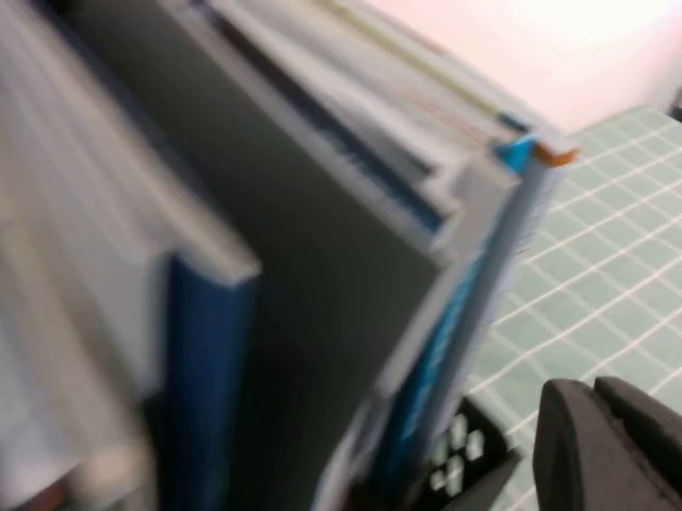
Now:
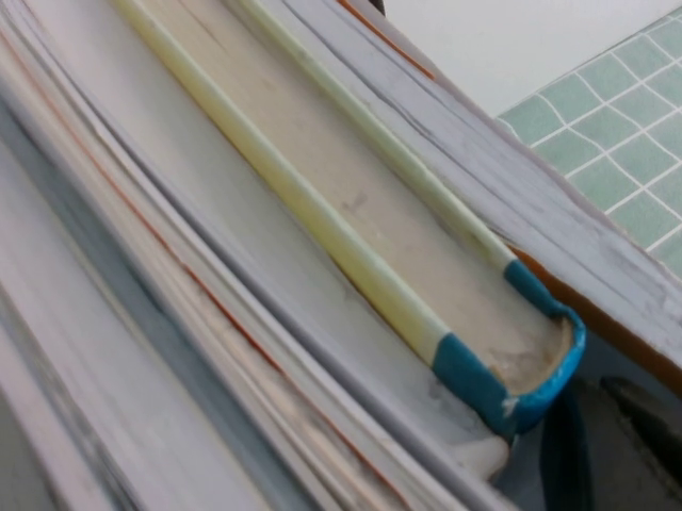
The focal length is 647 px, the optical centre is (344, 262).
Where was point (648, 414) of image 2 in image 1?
on the gripper
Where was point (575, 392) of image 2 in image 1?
on the gripper
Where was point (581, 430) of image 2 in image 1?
on the gripper
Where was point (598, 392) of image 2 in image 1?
on the gripper
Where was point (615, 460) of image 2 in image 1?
on the gripper
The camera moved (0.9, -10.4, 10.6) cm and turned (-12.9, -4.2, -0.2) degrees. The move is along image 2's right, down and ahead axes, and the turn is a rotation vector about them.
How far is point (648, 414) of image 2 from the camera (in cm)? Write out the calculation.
Same point in image 1: it moves with the camera, so can't triangulate
Depth by eye ~ 9.8 cm
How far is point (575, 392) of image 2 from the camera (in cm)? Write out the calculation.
Same point in image 1: it moves with the camera, so can't triangulate
Depth by eye ~ 10.5 cm
